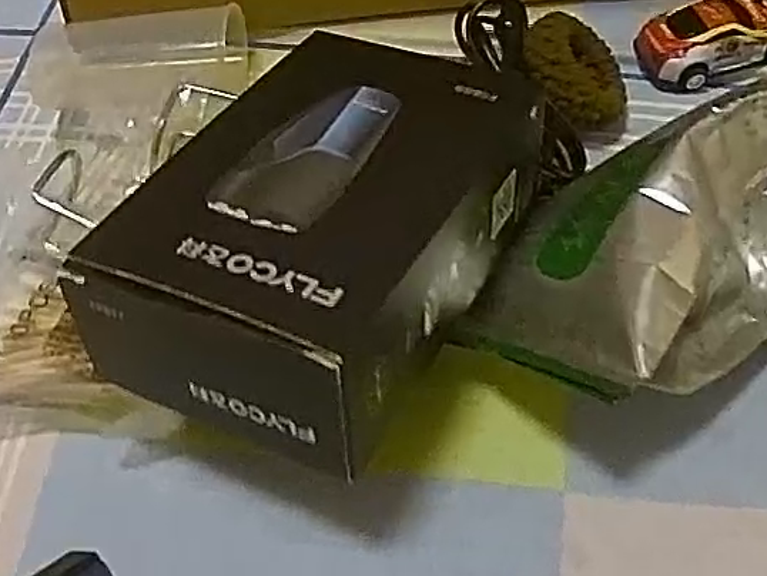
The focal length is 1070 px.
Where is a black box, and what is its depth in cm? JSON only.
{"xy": [285, 270], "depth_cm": 24.0}
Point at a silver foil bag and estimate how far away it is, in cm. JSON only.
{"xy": [666, 264], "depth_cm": 28.5}
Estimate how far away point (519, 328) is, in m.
0.29
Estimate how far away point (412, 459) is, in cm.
29.3
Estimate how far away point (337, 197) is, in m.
0.26
